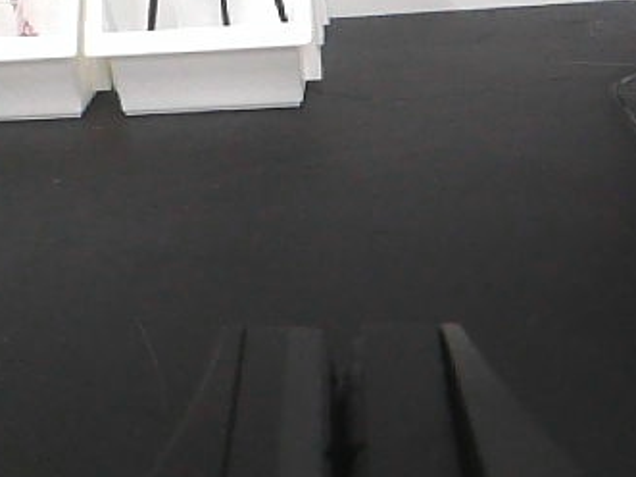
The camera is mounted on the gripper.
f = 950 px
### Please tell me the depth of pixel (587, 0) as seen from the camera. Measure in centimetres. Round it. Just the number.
85

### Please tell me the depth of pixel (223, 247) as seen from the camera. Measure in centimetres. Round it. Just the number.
52

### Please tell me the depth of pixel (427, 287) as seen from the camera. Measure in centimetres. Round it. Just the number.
47

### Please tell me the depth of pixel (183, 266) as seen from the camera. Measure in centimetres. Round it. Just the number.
51

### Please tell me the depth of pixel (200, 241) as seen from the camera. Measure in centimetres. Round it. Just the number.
53

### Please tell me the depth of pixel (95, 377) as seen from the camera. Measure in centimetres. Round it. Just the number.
43

